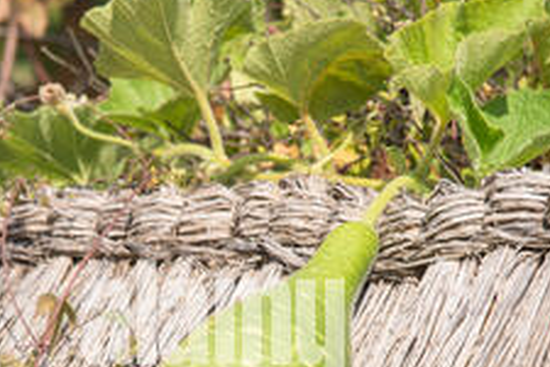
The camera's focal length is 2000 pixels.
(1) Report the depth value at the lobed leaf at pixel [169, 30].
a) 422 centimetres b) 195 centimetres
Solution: b
